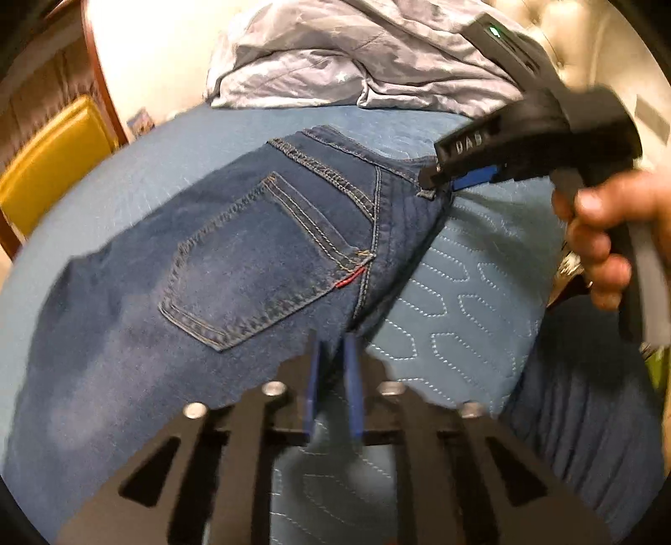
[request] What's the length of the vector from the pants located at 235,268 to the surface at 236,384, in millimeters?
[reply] 76 millimeters
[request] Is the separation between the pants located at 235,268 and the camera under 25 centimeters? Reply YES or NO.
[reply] YES
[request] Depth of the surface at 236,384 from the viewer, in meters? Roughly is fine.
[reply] It's 0.11 meters away.
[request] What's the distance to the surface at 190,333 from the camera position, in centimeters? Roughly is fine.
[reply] Depth: 13 centimeters.
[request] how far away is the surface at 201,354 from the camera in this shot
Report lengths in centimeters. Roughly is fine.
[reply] That's 12 centimeters.
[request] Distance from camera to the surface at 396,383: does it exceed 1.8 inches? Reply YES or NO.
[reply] YES
